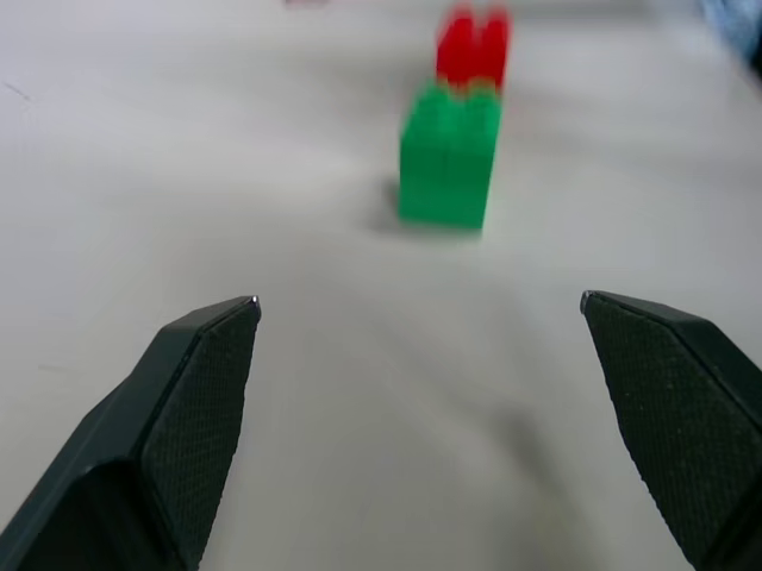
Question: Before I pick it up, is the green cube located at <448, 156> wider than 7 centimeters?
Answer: Nope

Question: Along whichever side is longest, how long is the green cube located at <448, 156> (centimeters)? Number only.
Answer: 4.8

